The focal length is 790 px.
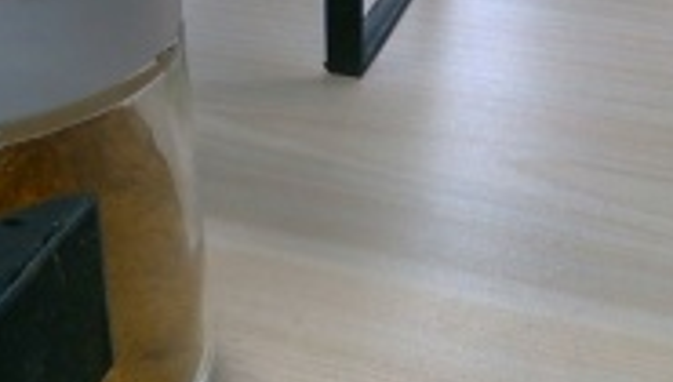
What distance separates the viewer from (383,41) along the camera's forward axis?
265 millimetres

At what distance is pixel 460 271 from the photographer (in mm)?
172

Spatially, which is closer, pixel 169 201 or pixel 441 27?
pixel 169 201

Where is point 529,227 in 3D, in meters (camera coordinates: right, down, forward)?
(0.045, 0.009, 0.185)

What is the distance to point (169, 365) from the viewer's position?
11.3 cm

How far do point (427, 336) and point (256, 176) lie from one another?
66 millimetres

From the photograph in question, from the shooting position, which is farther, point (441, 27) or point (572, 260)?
point (441, 27)

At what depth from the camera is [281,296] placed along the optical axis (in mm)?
164

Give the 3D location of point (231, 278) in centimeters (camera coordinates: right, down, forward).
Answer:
(-2.2, 1.8, 16.9)

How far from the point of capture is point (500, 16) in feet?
0.941

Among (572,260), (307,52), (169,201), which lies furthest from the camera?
(307,52)

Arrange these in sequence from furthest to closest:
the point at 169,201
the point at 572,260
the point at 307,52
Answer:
the point at 307,52 → the point at 572,260 → the point at 169,201

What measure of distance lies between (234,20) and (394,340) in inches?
6.50

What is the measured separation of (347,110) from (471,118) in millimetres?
36

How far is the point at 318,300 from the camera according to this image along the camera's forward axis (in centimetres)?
16.4

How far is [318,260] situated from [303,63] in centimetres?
9.8

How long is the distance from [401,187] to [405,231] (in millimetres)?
17

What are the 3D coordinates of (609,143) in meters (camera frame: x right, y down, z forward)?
(0.075, -0.013, 0.217)

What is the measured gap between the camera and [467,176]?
0.662ft

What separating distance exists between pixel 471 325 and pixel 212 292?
0.053 meters

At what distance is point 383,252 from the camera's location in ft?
0.580

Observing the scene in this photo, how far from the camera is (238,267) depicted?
17.1 centimetres
